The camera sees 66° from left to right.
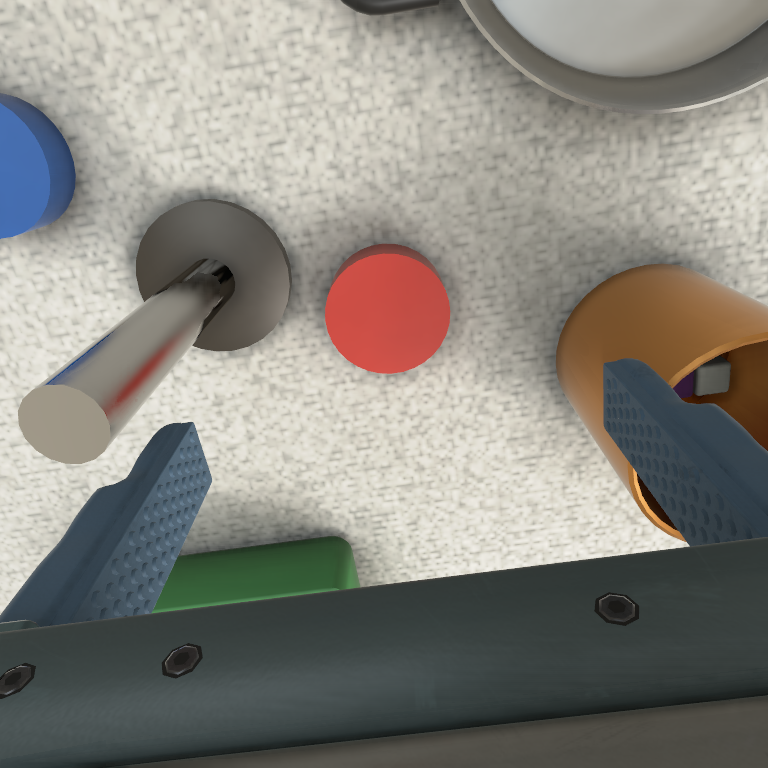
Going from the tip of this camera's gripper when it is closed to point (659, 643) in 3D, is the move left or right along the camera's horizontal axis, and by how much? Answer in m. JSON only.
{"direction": "right", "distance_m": 0.024}

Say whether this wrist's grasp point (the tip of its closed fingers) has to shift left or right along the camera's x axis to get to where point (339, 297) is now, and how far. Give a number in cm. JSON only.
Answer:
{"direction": "left", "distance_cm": 2.4}

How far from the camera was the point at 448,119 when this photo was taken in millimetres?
251

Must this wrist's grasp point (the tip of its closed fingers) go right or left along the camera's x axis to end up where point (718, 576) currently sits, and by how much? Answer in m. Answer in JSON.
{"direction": "right", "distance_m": 0.034}

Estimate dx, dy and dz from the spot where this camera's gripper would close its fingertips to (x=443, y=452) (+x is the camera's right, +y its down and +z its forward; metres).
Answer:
(0.028, 0.026, 0.155)

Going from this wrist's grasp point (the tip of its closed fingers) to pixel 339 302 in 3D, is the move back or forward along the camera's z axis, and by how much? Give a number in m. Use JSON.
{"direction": "forward", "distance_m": 0.098}

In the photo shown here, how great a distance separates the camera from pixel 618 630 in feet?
0.21

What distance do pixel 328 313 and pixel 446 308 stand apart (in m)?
0.05

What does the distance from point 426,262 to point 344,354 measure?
2.19 inches

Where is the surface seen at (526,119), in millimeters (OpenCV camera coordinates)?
(61, -112, 251)

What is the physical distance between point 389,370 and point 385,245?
0.06 m

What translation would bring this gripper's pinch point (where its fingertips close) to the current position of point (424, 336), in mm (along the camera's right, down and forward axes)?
(14, -33, 105)

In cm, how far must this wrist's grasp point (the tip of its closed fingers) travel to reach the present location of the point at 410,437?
15.3

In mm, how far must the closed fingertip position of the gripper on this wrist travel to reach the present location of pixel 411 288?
109

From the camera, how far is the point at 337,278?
257mm

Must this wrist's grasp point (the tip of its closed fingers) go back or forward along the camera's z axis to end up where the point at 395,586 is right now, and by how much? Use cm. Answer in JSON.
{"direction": "back", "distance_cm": 8.9}

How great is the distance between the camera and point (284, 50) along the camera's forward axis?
24.0cm

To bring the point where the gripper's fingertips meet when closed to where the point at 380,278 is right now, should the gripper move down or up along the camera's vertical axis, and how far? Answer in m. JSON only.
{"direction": "up", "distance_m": 0.057}

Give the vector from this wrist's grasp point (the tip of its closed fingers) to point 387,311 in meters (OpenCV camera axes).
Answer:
(-0.003, -0.043, 0.100)

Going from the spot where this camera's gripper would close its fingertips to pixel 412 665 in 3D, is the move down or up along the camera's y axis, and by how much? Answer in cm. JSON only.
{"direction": "down", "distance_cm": 1.9}
